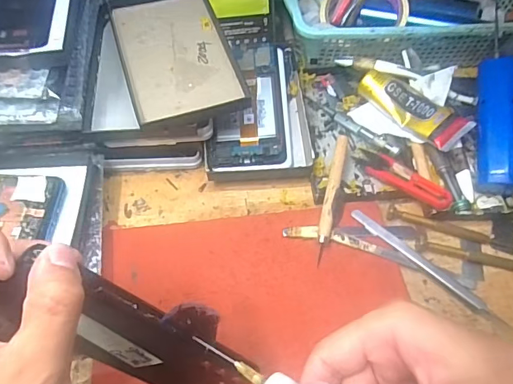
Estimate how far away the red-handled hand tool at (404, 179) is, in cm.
42.8
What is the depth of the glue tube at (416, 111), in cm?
46.0
